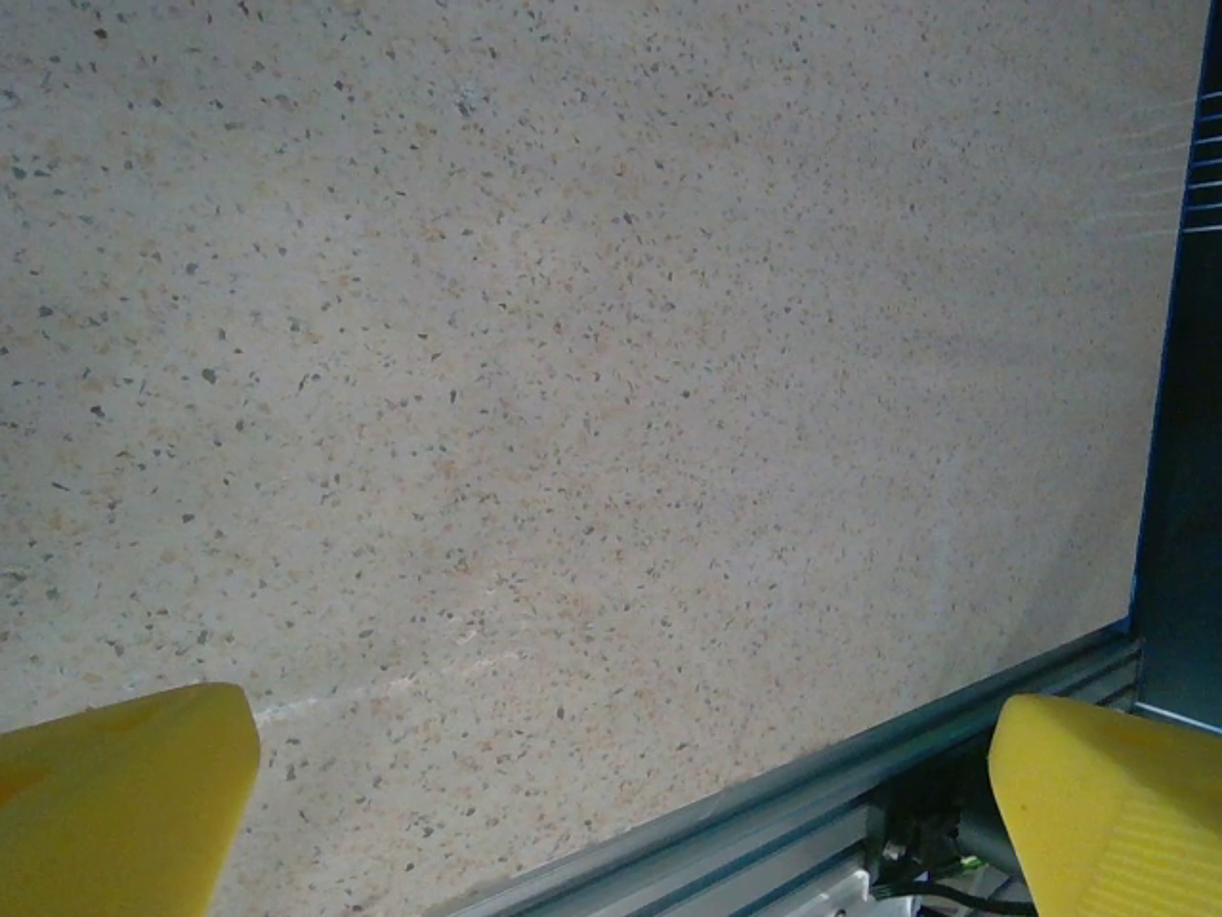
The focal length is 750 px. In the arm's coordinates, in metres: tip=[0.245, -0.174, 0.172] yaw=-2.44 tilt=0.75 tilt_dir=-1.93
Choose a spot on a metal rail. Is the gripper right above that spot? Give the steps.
Metal rail: pixel (802, 803)
Going straight down, the gripper lands at: (281, 516)
Offset right in the picture ≈ 0.253 m
Offset up in the picture ≈ -0.192 m
Picture right, in the arm's axes = (cos(yaw), sin(yaw)) = (cos(-2.44), sin(-2.44)) = (-0.764, -0.645)
Picture up, in the arm's axes = (-sin(yaw), cos(yaw)) = (0.645, -0.764)
Move = offset right · picture right + offset up · picture up = 0.253 · (-0.764, -0.645) + (-0.192) · (0.645, -0.764) = (-0.317, -0.016) m
New position = tip + move = (0.245, -0.174) + (-0.317, -0.016) = (-0.072, -0.190) m
Length of the move = √((-0.317)² + (-0.016)²) = 0.317 m
Lined up (within 0.02 m)? 0.317 ≥ 0.02, so no
